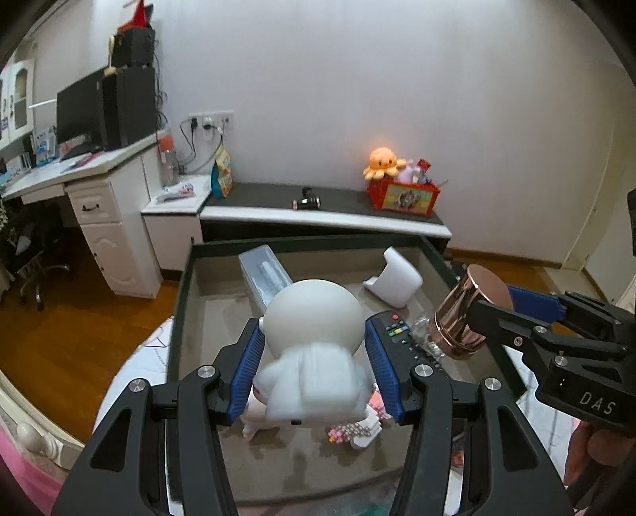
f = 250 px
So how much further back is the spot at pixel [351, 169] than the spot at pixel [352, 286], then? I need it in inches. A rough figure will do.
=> 37 inches
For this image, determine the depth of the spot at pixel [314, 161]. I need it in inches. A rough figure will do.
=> 47 inches
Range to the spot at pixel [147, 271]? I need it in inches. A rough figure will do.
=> 39 inches
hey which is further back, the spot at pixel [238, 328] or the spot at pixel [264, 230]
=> the spot at pixel [264, 230]
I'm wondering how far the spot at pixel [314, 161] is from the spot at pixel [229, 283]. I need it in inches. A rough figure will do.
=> 42 inches
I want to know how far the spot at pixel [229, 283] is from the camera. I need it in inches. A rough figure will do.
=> 10 inches
